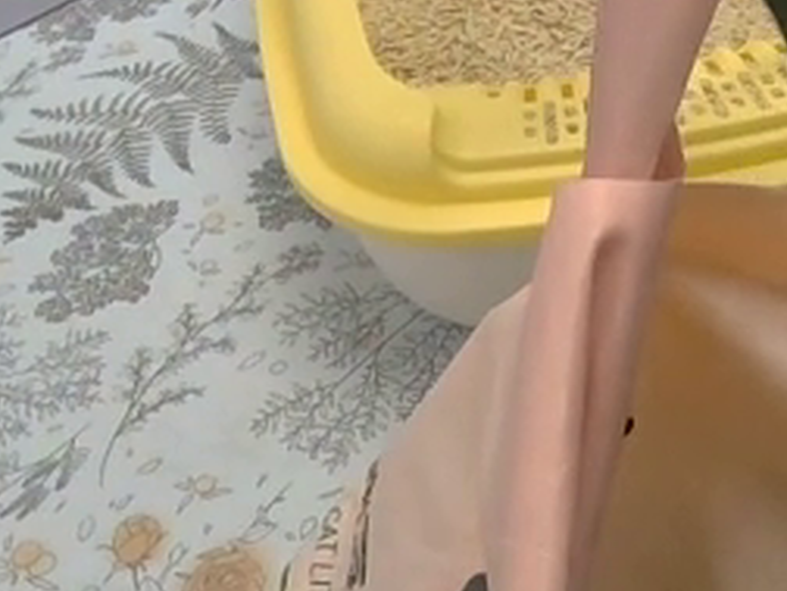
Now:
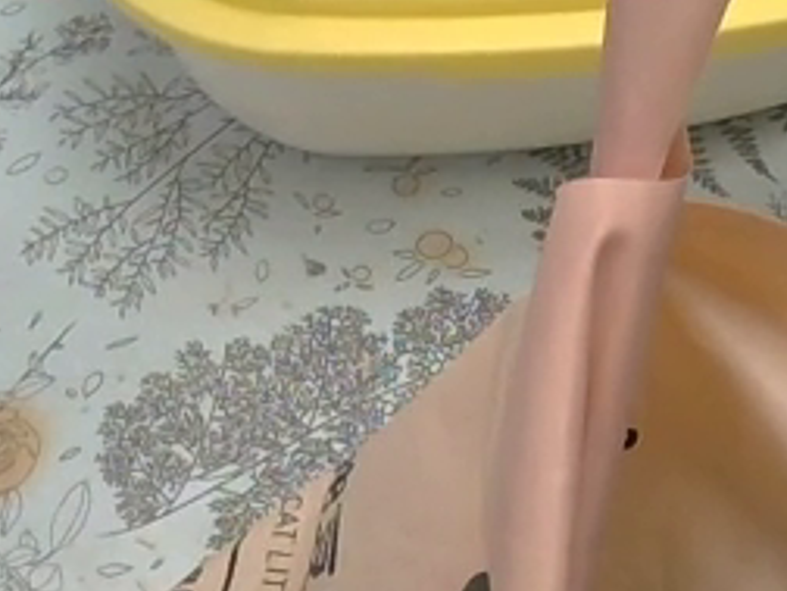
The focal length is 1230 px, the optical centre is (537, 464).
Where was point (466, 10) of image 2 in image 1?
hidden
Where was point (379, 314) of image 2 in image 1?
hidden
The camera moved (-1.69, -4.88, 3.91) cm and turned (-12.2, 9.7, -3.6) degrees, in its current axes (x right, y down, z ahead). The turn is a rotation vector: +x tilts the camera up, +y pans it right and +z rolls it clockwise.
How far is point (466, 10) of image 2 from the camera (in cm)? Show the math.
In image 1: hidden, so can't triangulate
Depth by eye: about 30.6 cm
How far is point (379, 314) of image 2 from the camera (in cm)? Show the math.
In image 1: hidden, so can't triangulate
Depth by eye: about 36.7 cm
